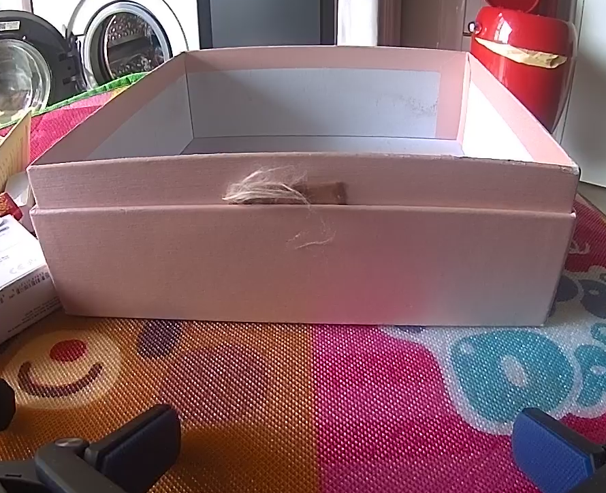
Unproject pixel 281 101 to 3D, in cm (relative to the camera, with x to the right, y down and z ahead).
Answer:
(-1.6, -10.1, 34.5)

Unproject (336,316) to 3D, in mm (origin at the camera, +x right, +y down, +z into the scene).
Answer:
(12, 26, 191)

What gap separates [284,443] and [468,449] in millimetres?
57

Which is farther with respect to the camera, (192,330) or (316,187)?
(192,330)

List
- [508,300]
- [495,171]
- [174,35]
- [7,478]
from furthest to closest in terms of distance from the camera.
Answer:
[174,35]
[508,300]
[495,171]
[7,478]

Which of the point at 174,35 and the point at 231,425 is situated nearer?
the point at 231,425

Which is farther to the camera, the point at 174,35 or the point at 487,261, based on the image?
the point at 174,35

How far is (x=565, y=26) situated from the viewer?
37.99 inches

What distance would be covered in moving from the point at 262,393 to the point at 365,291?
0.176 feet

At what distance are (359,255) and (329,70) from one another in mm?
194

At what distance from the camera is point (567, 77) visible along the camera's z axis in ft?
3.405

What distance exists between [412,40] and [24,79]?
1208 millimetres

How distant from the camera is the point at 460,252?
17.4 centimetres

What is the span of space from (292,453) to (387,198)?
3.53 inches

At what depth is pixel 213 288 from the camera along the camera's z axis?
194 mm

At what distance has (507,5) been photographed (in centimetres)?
112.6

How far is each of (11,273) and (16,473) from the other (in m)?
0.139

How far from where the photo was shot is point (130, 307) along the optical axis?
0.653 ft

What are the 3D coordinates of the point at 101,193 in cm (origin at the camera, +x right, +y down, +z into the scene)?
(-7.6, -2.1, 18.1)

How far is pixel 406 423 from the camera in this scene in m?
0.152

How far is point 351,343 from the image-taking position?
0.185 m

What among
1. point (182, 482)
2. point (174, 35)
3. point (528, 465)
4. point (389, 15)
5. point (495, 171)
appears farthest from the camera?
point (174, 35)

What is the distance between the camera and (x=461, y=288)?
0.593 feet
